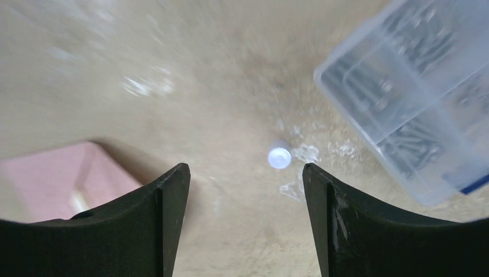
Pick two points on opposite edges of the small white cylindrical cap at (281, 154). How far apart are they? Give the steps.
Actual span ≈ 1.9 cm
Edge pixels: (268, 154), (290, 154)
Apparent span = 290 − 268 = 22 px
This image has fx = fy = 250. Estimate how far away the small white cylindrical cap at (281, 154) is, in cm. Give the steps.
Depth = focal length × actual span ÷ apparent span = 250 × 1.9 ÷ 22 = 21.6 cm
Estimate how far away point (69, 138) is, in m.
0.243
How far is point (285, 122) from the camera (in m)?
0.219
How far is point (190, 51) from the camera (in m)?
0.206
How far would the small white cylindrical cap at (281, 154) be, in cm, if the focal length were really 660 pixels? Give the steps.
Depth = focal length × actual span ÷ apparent span = 660 × 1.9 ÷ 22 = 57.0 cm
